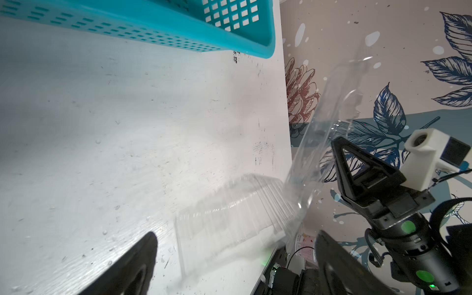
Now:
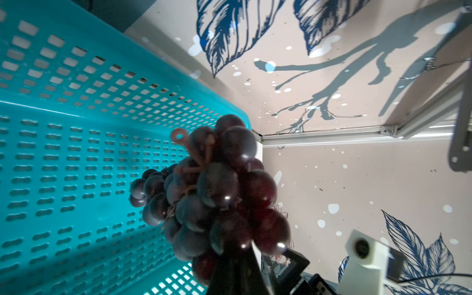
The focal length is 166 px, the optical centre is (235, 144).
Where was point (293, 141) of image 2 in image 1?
out of view
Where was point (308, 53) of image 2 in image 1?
out of view
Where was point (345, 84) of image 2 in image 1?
out of view
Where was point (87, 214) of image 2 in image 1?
out of view
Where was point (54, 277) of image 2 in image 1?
out of view
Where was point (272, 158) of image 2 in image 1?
[291, 11]
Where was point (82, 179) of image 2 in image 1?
out of view
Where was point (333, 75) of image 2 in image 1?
out of view
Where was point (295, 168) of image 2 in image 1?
[321, 11]
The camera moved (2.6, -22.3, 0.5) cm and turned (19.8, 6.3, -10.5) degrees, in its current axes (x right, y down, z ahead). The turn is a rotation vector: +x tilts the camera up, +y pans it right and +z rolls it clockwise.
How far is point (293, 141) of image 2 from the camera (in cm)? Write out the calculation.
Same point in image 1: out of view, so can't triangulate
Depth ~ 64.4 cm
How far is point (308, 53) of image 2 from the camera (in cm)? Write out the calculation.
Same point in image 1: out of view, so can't triangulate
Depth ~ 25.1 cm
